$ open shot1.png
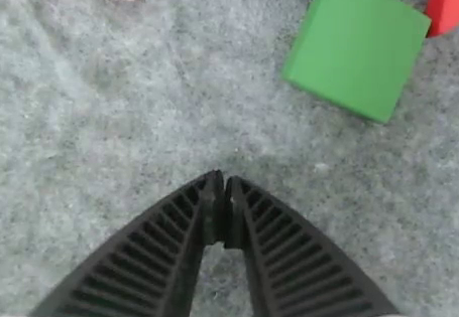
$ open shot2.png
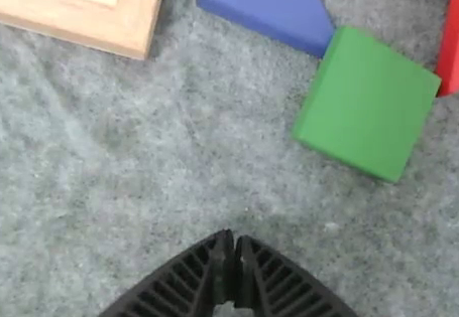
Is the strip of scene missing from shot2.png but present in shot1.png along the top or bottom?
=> bottom
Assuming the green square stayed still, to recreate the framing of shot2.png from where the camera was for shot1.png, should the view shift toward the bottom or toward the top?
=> toward the top
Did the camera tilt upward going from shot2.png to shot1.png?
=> no
